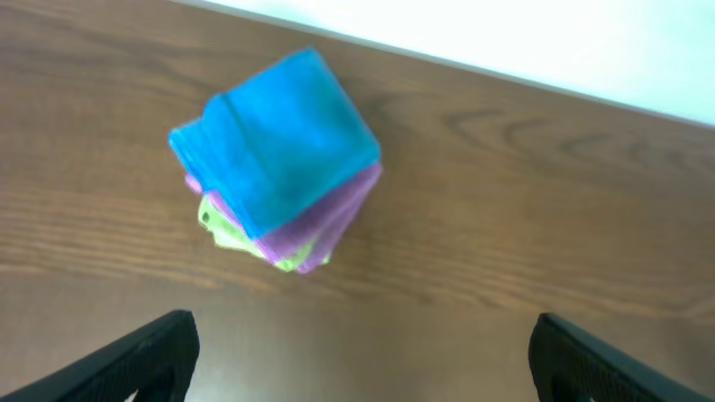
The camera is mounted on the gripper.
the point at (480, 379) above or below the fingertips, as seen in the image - below
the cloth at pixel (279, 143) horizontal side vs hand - left
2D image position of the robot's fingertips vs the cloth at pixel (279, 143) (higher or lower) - lower
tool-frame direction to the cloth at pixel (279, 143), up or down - down
